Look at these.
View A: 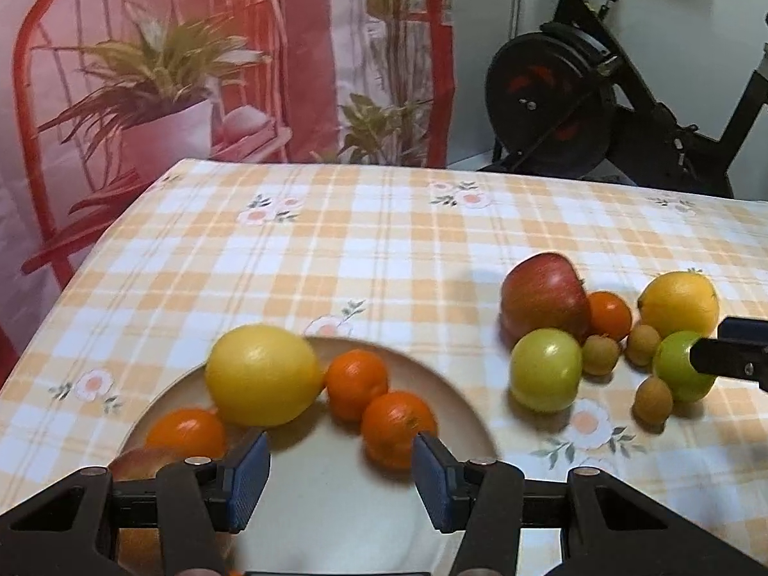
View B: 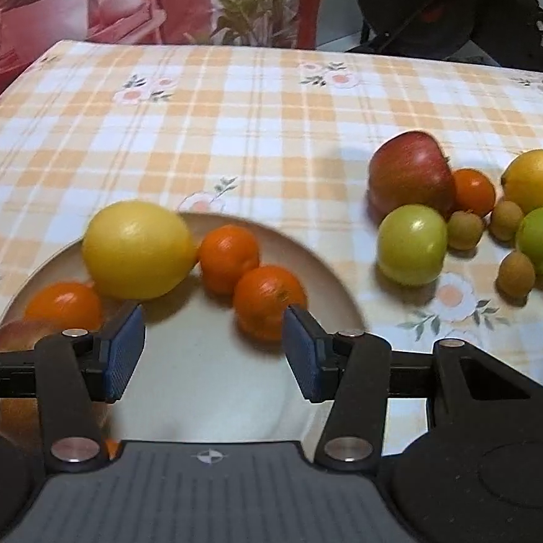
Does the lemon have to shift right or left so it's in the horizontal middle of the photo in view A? Right
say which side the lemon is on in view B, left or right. Left
